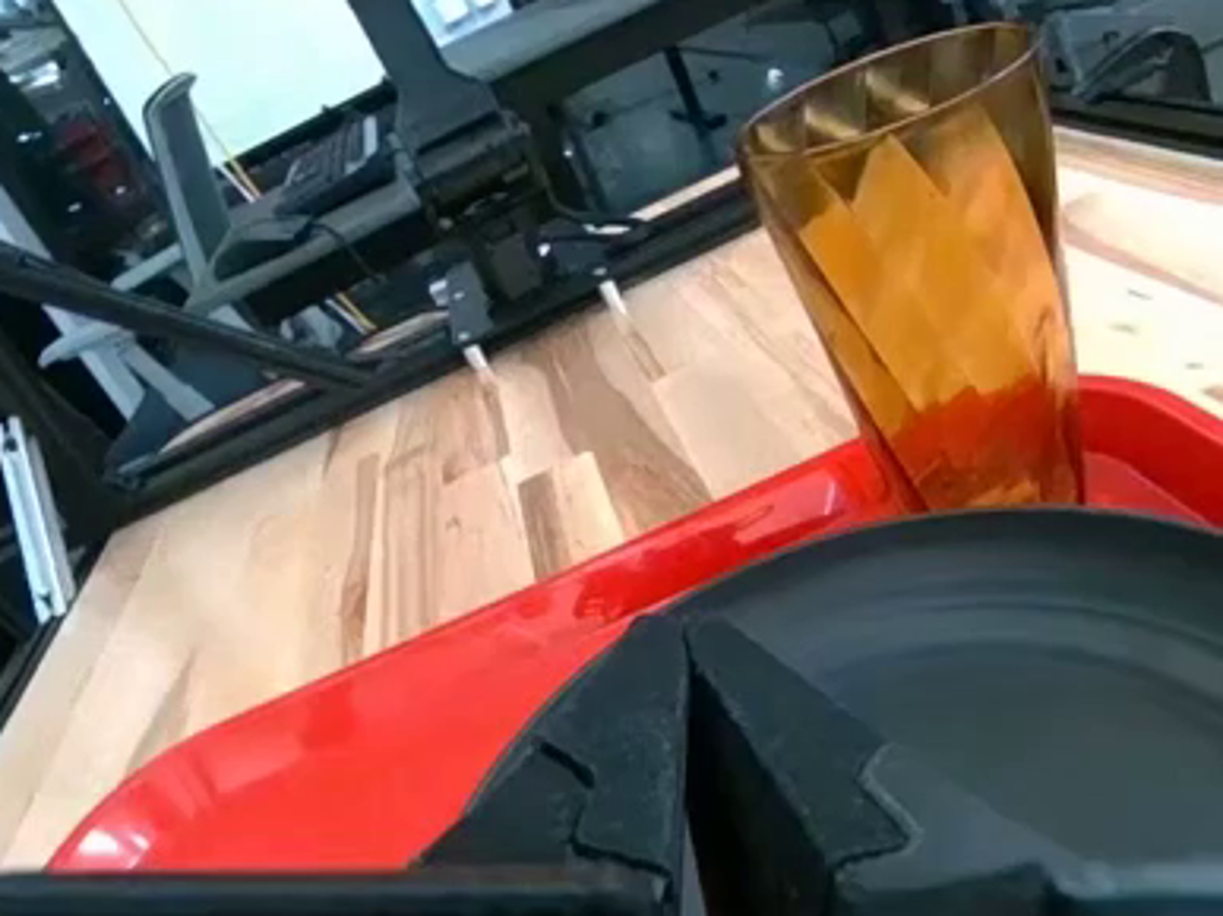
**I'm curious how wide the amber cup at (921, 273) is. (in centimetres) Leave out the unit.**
7.6

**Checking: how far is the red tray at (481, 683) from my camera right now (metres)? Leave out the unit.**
0.412

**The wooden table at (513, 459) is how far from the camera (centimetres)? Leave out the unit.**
58.5

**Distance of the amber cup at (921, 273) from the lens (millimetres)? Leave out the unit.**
297

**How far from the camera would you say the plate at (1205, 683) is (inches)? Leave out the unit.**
10.6

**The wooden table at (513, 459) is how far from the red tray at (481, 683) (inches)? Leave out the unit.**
7.7

